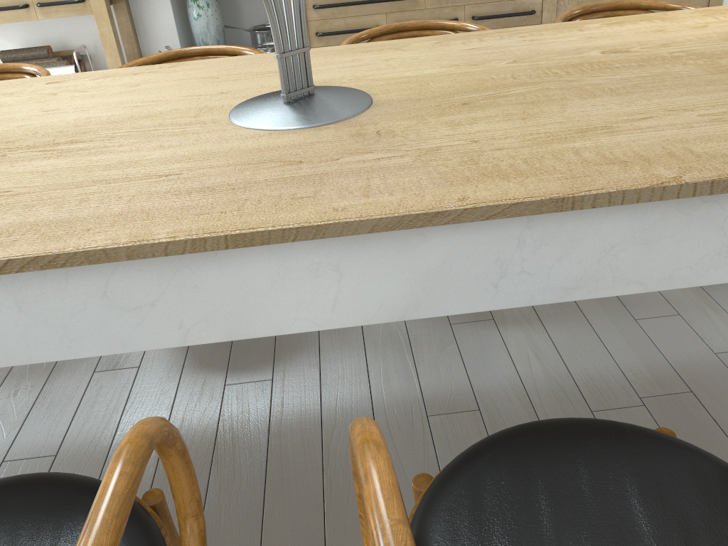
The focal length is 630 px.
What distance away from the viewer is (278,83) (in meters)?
1.33

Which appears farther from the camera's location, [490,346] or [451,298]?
[490,346]

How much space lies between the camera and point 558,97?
3.55ft

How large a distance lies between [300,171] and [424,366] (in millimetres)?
971

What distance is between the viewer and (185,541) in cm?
75

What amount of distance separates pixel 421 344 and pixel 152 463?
77cm

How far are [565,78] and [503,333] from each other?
0.85 m

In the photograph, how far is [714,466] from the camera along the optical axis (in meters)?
0.76

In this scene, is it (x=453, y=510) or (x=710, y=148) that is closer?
(x=453, y=510)

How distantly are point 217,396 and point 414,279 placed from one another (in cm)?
102

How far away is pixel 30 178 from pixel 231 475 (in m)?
0.82

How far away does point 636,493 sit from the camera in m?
0.74

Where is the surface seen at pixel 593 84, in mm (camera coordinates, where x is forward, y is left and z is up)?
(1127, -411, 302)

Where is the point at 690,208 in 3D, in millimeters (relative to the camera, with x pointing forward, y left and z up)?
(822, -426, 59)

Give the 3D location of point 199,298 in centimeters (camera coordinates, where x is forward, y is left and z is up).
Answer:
(83, 22, -6)

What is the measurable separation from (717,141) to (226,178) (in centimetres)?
67

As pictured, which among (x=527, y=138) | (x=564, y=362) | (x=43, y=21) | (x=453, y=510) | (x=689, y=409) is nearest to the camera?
(x=453, y=510)

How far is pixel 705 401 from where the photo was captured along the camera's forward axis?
1521mm

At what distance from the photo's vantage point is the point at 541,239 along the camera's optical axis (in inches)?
32.5

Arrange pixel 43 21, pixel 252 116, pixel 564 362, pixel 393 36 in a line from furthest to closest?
pixel 43 21, pixel 393 36, pixel 564 362, pixel 252 116

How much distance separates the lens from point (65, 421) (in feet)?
5.41

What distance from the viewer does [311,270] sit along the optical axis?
2.70ft

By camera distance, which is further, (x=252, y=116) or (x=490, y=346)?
(x=490, y=346)
